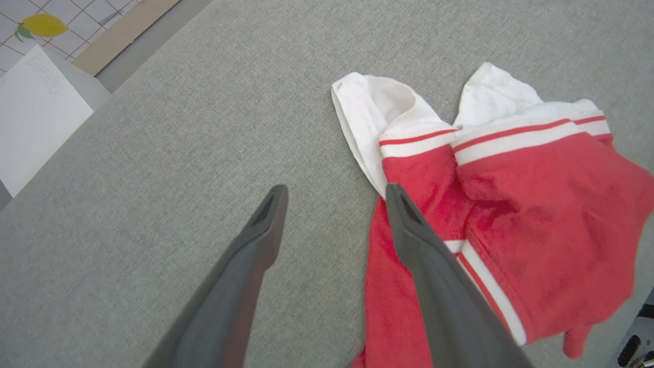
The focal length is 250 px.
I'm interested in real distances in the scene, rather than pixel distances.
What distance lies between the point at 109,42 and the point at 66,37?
88 mm

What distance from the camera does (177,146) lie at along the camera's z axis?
199 mm

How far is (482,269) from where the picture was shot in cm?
14.2

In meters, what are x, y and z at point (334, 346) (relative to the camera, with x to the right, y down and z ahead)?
(0.006, 0.118, 0.168)

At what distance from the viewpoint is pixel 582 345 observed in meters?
0.146

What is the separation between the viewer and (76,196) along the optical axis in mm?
195

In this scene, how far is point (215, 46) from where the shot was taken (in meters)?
0.219

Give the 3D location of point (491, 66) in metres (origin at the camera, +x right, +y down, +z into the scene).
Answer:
(0.133, -0.088, 0.196)

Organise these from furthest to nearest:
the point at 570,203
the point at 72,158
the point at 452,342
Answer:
the point at 72,158
the point at 570,203
the point at 452,342

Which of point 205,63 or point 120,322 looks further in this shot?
point 205,63

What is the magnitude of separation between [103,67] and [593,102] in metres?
0.925

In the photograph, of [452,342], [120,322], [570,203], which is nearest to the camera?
[452,342]

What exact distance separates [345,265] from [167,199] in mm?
144

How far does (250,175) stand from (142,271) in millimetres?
106

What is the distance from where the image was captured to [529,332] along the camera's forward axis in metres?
0.132

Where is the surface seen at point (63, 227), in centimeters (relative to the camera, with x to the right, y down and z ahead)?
(-21.2, 4.3, 19.0)

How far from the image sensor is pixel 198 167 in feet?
0.634

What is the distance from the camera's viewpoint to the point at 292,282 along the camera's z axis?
0.175 meters

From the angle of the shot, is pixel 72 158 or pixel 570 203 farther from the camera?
pixel 72 158

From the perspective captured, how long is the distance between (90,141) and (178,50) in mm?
110

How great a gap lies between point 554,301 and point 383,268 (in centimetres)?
9.6

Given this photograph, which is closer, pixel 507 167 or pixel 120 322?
pixel 507 167

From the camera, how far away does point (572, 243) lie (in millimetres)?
131
